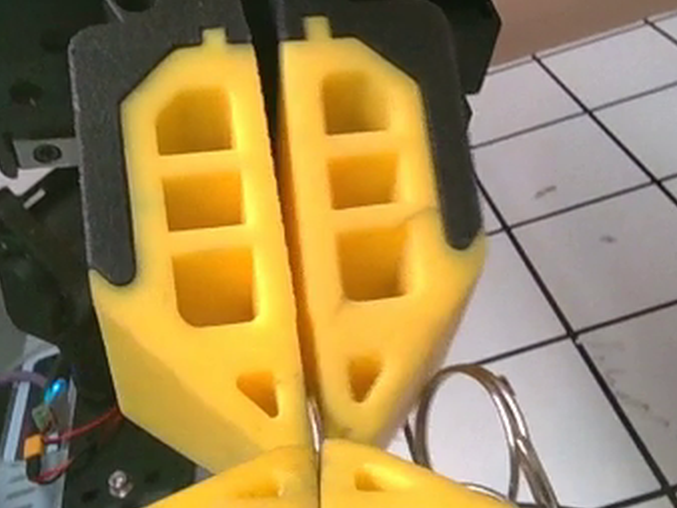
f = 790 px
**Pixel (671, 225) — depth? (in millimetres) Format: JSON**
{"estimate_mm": 481}

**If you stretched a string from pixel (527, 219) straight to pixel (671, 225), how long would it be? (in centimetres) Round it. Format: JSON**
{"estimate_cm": 9}

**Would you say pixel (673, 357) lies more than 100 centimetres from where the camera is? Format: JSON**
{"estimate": false}

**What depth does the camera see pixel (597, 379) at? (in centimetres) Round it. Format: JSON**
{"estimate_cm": 41}

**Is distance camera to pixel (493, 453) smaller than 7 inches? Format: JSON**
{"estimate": false}

